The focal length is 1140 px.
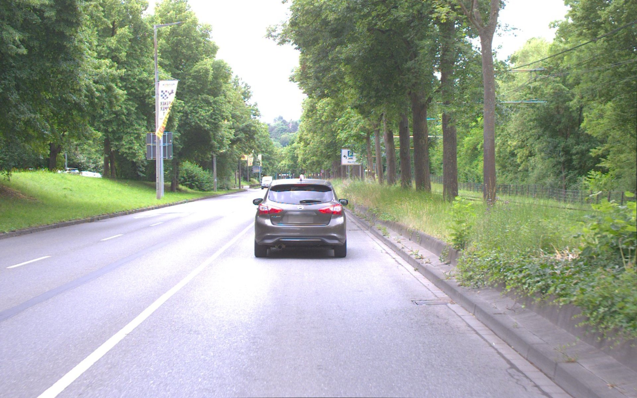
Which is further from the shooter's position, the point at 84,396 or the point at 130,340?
the point at 130,340

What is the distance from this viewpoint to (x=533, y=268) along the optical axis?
12.5 metres

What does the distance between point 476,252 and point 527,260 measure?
3053 mm

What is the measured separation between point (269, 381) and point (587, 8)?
55.5 meters

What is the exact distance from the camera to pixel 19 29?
1266 inches

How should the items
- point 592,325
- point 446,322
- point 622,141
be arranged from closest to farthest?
point 592,325 < point 446,322 < point 622,141

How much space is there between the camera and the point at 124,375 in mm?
8716

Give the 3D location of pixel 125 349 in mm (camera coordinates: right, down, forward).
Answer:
(-1659, 1337, 9885)

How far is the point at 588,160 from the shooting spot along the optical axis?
7911cm

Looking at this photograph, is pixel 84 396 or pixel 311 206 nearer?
pixel 84 396

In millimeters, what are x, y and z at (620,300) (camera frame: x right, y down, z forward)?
(2366, 817, 8842)

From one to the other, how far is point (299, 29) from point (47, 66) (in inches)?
360

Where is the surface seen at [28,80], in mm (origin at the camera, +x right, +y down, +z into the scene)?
(-8816, -3490, 34804)

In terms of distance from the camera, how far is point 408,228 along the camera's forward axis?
91.3 ft

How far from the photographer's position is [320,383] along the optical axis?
28.0 ft

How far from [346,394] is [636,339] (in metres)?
2.10

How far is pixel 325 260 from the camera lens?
68.0 ft

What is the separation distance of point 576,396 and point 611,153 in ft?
237

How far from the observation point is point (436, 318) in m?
12.3

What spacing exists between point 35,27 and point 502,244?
24.5 m

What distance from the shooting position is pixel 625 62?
57787 mm

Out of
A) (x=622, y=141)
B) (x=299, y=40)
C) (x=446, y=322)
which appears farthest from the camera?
(x=622, y=141)

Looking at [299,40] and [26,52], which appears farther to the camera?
[299,40]
